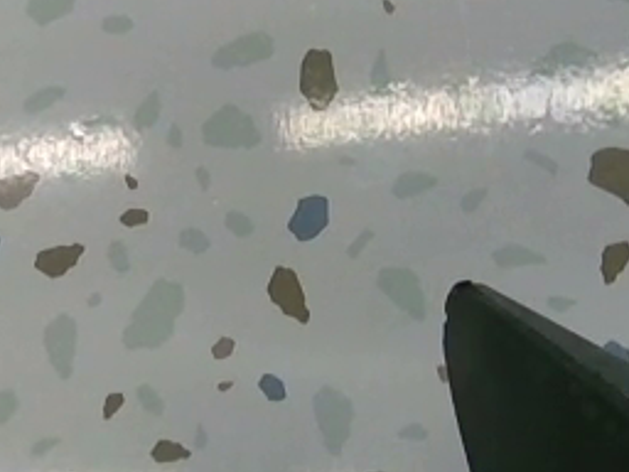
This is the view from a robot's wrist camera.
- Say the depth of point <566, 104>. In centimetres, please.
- ~30.9 cm
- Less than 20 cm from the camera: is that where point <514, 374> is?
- yep
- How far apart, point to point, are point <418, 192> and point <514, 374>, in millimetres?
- ~193 mm
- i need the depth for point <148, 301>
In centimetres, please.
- ~32.8 cm
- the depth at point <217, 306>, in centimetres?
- ~32.4 cm
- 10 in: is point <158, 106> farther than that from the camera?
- yep
